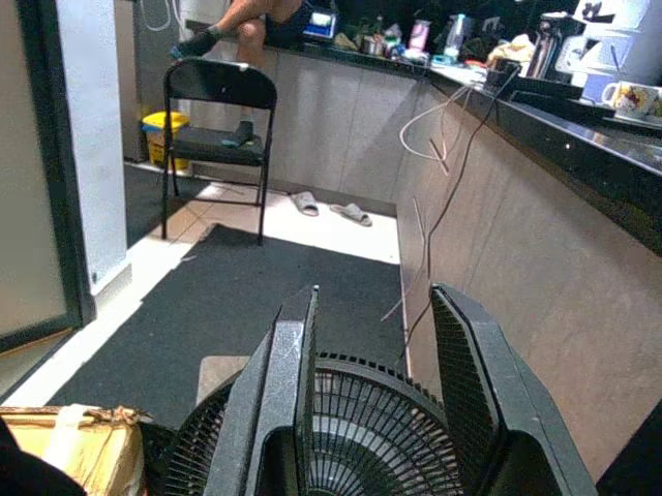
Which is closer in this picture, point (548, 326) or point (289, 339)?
point (289, 339)

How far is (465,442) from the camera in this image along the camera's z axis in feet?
0.258

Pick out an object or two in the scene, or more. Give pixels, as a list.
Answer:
- black folding chair (216, 98)

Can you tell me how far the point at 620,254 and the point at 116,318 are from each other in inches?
47.93

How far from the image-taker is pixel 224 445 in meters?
0.068

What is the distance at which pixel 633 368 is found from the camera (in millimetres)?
358

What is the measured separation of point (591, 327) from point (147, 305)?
1197 millimetres

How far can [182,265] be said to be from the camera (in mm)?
1514

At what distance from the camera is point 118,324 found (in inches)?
46.41

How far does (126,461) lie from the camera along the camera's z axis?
1.570ft

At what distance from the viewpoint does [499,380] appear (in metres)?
0.074

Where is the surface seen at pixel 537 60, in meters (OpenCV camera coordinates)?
(0.688, -0.612, 1.400)

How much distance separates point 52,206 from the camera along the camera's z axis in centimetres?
103.1

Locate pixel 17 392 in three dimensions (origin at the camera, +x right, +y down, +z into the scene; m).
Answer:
(-0.715, 0.339, 0.953)

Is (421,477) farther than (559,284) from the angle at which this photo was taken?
No

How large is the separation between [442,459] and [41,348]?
107.8 centimetres

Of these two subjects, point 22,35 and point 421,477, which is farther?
point 22,35
